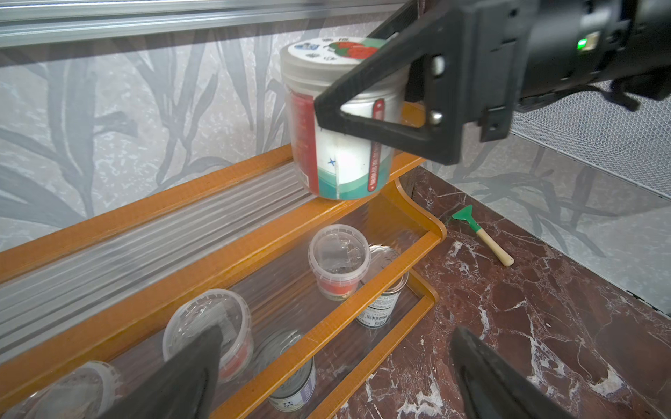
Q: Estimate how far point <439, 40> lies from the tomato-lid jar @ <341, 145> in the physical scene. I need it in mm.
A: 77 mm
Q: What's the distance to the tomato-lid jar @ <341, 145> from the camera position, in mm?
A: 159 mm
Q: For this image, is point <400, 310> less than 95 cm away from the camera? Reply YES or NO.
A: YES
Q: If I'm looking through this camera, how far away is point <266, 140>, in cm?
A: 51.0 cm
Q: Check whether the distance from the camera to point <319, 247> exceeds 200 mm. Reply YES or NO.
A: YES
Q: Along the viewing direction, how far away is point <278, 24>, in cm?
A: 40.7 cm
